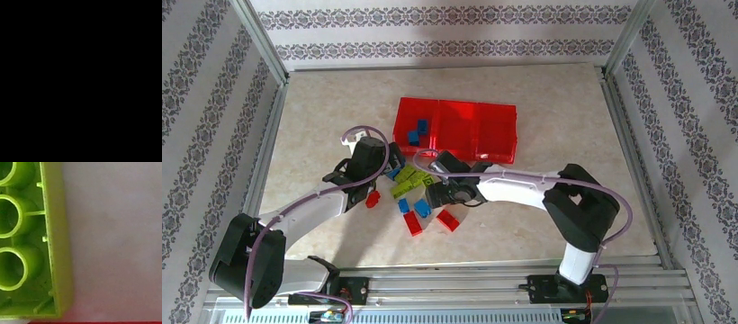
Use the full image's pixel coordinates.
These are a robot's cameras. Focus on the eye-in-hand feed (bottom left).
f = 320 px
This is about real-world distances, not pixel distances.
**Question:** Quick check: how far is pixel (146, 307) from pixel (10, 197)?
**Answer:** ~5.9 centimetres.

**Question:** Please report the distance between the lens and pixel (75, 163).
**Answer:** ~11.4 centimetres.

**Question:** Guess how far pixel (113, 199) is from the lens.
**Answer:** ~11.2 centimetres.

